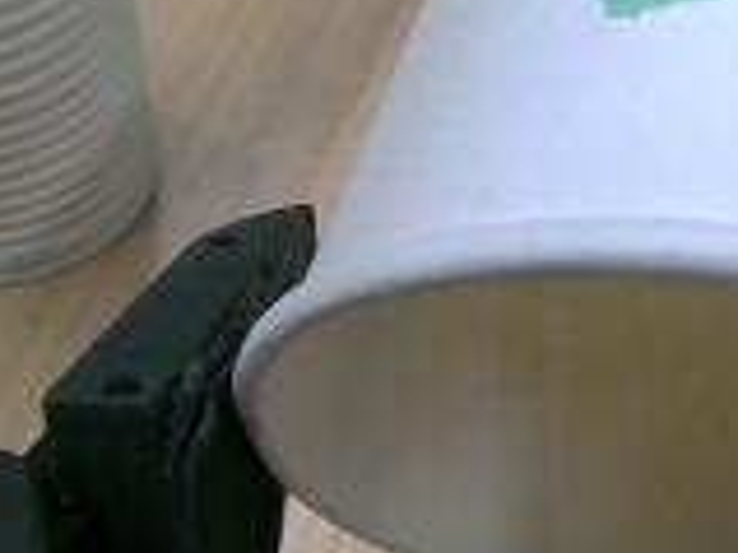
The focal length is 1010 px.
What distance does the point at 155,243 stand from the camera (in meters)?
0.264

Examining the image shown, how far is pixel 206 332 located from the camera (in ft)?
0.255

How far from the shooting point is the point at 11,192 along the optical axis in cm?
23.1

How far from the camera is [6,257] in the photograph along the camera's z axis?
247 mm

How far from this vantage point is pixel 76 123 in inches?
8.91

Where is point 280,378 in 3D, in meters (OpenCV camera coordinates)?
(-0.006, 0.007, 0.071)

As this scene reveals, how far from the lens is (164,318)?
0.263 feet

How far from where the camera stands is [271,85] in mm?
298

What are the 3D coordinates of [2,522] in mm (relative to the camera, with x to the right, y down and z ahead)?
(-21, 15, 66)

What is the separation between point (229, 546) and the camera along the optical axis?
0.257 feet

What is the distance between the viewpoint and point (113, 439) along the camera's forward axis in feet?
0.230
